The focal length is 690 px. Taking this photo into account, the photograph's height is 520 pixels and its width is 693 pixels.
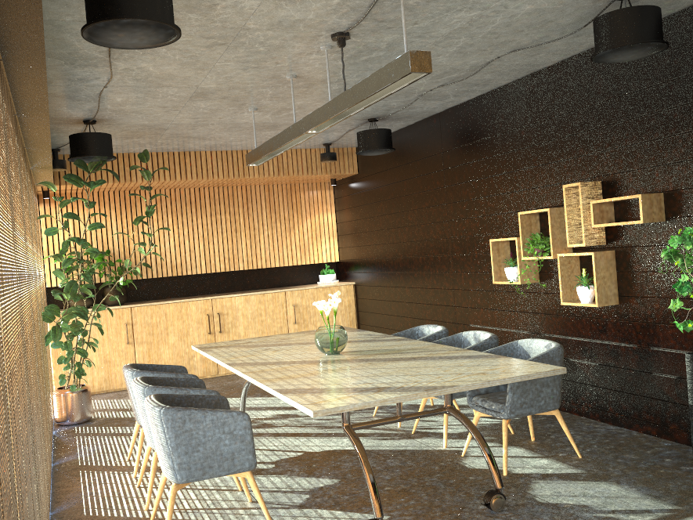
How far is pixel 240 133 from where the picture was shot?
30.2 ft

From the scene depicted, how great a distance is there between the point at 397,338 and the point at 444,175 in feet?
9.55

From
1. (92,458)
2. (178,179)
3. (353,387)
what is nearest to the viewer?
(353,387)

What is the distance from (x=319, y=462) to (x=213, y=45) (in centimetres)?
359

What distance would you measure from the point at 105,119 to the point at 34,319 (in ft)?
9.80

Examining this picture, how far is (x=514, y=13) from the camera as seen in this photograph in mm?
5220

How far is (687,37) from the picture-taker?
5445 millimetres

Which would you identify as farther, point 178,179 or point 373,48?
point 178,179

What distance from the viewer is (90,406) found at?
8.45 meters

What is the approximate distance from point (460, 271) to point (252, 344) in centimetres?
293

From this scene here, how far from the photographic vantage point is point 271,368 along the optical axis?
5.62 meters

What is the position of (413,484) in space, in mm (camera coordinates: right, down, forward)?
(510, 1723, 5343)

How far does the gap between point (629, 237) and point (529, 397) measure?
1784 mm

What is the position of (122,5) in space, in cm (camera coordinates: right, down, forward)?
(-112, -127, 345)

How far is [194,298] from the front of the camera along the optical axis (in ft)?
35.5

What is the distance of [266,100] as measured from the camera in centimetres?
740

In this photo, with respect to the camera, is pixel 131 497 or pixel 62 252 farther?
pixel 62 252

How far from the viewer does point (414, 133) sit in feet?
31.3

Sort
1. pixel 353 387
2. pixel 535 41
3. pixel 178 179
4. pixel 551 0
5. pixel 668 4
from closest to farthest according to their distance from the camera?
pixel 353 387
pixel 551 0
pixel 668 4
pixel 535 41
pixel 178 179

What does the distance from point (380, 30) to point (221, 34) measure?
47.5 inches

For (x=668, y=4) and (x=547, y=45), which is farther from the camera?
(x=547, y=45)

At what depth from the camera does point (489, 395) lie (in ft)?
19.3

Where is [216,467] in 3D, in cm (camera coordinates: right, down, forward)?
(-85, 136, 453)
